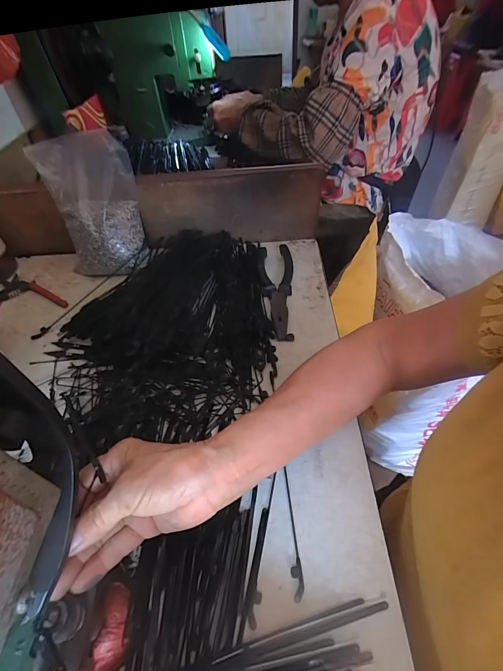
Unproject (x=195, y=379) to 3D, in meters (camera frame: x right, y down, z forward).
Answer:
(-0.065, 0.052, 0.391)

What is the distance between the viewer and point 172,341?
0.42 m

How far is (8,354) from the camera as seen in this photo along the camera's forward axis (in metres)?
0.44

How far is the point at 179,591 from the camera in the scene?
0.848ft

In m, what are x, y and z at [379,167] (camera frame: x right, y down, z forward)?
(0.303, -0.398, 0.800)

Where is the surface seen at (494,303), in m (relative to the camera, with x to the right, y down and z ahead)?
(0.165, -0.022, 0.230)

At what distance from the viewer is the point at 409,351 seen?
0.931 feet

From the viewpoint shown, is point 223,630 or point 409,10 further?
point 409,10

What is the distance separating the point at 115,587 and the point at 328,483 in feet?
0.62

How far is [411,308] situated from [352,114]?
405 mm

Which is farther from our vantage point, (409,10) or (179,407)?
(409,10)

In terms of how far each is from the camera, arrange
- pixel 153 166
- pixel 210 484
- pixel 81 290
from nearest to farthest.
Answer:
1. pixel 210 484
2. pixel 81 290
3. pixel 153 166

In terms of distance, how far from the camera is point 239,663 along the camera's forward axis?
0.23m

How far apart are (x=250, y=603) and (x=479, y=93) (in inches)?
74.02

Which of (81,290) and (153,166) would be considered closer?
(81,290)

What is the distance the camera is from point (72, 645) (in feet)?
0.72

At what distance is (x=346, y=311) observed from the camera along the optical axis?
0.62 metres

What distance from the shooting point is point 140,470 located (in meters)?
0.23

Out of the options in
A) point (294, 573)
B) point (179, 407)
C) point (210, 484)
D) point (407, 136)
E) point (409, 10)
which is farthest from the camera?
point (407, 136)

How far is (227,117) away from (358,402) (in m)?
0.79

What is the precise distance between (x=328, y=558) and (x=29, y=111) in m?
1.00

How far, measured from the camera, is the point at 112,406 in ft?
1.21

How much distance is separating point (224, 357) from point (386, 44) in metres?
0.67
